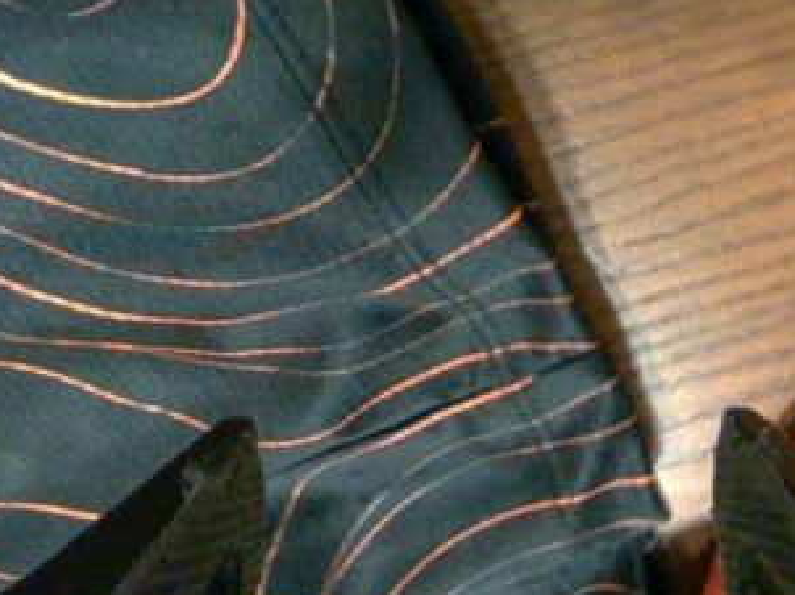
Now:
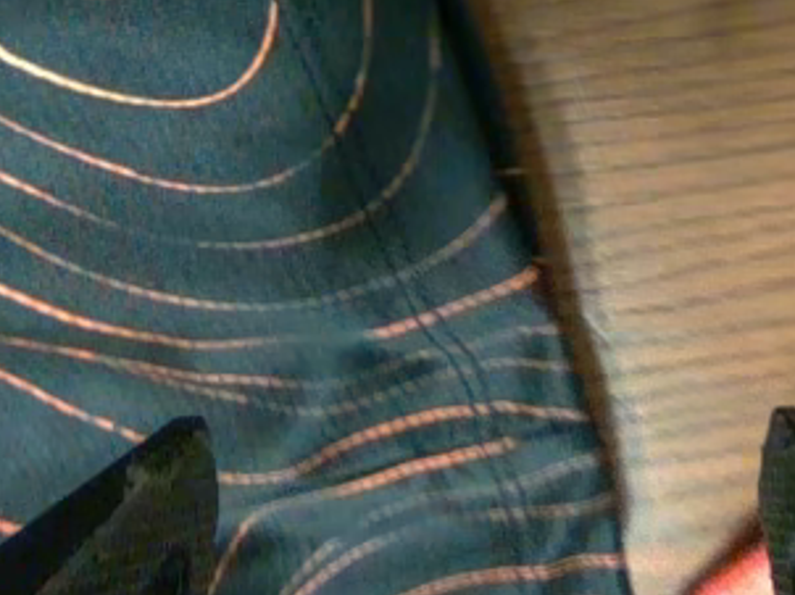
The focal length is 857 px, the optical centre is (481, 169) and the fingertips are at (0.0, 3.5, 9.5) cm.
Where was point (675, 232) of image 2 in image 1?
[659, 162]
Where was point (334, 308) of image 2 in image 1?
[340, 273]
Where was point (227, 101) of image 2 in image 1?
[213, 93]
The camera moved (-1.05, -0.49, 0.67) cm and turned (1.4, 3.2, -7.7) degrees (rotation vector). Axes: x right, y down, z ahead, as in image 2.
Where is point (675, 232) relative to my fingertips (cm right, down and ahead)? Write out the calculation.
Same point in image 1: (659, 162)
Lens distortion: small
Without the rotation = (659, 162) rotated by (-1.4, -3.2, 7.7) degrees = (608, 203)
Shift in x = 608 - 675 = -67 px
Pixels from centre = 608 - 481 = 127 px
Depth = (focal length * move right - pixels from centre * move ahead) / shift = (857 * (-1.05) - 127 * 0.67) / (-67) = (-899.85 - 85.09) / (-67) = -984.94 / (-67) = 14.7 cm
Right of the camera = (x - centre x) * depth / focal length = (675 - 481) * 14.7 / 857 = 3.3 cm
Down from the camera = (y - centre y) * depth / focal length = (232 - 169) * 14.7 / 857 = 1.1 cm
Offset = (right, down, depth) - fingertips = (3.3, 1.1, 14.7) - (0.0, 3.5, 9.5) = (3.3, -2.4, 5.2) cm
Between the fingers? no
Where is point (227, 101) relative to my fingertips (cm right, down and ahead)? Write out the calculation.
Same point in image 1: (213, 93)
Lens distortion: small
Without the rotation = (213, 93) rotated by (-1.4, -3.2, 7.7) degrees = (172, 74)
Shift in x = 172 - 227 = -55 px
Pixels from centre = 172 - 481 = -309 px
Depth = (focal length * move right - pixels from centre * move ahead) / shift = (857 * (-1.05) - (-309) * 0.67) / (-55) = (-899.85 - (-207.03)) / (-55) = -692.82 / (-55) = 12.6 cm
Right of the camera = (x - centre x) * depth / focal length = (227 - 481) * 12.6 / 857 = -3.7 cm
Down from the camera = (y - centre y) * depth / focal length = (101 - 169) * 12.6 / 857 = -1.0 cm
Offset = (right, down, depth) - fingertips = (-3.7, -1.0, 12.6) - (0.0, 3.5, 9.5) = (-3.7, -4.5, 3.1) cm
Between the fingers? no
